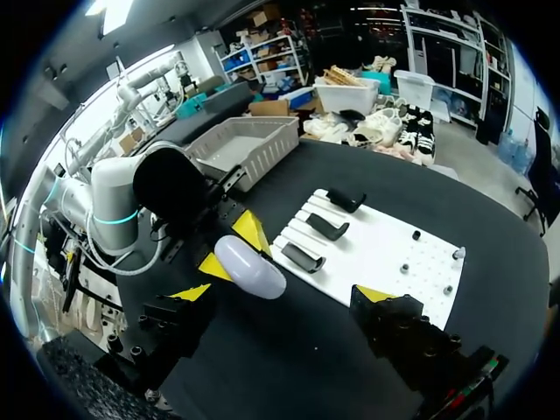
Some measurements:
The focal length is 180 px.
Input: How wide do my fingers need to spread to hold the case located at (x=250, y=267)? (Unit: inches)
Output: 1.0 in
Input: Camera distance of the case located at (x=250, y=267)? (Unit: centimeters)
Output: 11.2 cm
